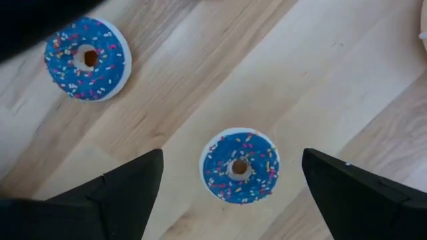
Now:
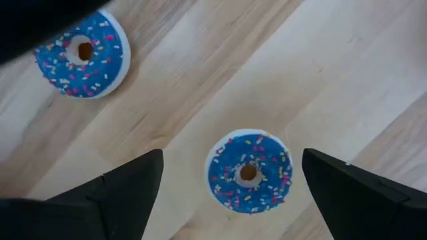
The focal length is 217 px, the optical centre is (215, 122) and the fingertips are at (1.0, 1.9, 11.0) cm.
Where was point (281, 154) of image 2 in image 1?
[268, 150]
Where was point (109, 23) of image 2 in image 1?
[112, 33]
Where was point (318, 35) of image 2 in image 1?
[304, 41]
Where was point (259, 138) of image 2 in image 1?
[248, 136]
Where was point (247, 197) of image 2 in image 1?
[238, 189]
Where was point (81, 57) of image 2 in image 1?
[87, 64]
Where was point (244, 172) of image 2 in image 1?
[236, 166]
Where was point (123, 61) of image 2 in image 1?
[125, 68]
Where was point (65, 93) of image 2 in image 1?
[73, 96]
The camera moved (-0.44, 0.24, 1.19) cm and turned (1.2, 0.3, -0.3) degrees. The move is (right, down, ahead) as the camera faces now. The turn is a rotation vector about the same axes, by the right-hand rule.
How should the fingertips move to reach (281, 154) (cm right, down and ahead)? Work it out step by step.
Match in image 1: (268, 150)
Lens distortion: small
Corrected for the turn = (268, 150) rotated by (-1.2, -0.3, 0.3) degrees = (267, 155)
Parallax in x = 267 - 281 = -14 px
Pixels from centre = 267 - 215 = 52 px
Depth = (focal length * move right - pixels from centre * move ahead) / parallax = (217 * (-0.44) - 52 * 1.19) / (-14) = (-95.48 - 61.88) / (-14) = -157.36 / (-14) = 11.2 cm
Right of the camera = (x - centre x) * depth / focal length = (281 - 215) * 11.2 / 217 = 3.4 cm
Down from the camera = (y - centre y) * depth / focal length = (154 - 122) * 11.2 / 217 = 1.7 cm
From the fingertips = (right, down, depth) - fingertips = (3.4, 1.7, 11.2) - (1.0, 1.9, 11.0) = (2.4, -0.2, 0.2) cm
Between the fingers? maybe
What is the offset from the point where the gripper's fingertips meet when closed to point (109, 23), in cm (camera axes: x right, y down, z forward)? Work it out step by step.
Match in image 1: (112, 33)
Lens distortion: small
Corrected for the turn = (112, 33) rotated by (-1.2, -0.3, 0.3) degrees = (112, 38)
Parallax in y = 38 - 23 = 15 px
Pixels from centre = 38 - 122 = -84 px
Depth = (focal length * move down - pixels from centre * move ahead) / parallax = (217 * 0.24 - (-84) * 1.19) / 15 = (52.08 - (-99.96)) / 15 = 152.04 / 15 = 10.1 cm
Right of the camera = (x - centre x) * depth / focal length = (109 - 215) * 10.1 / 217 = -4.9 cm
Down from the camera = (y - centre y) * depth / focal length = (23 - 122) * 10.1 / 217 = -4.6 cm
From the fingertips = (right, down, depth) - fingertips = (-4.9, -4.6, 10.1) - (1.0, 1.9, 11.0) = (-5.9, -6.5, -0.9) cm
Between the fingers? no
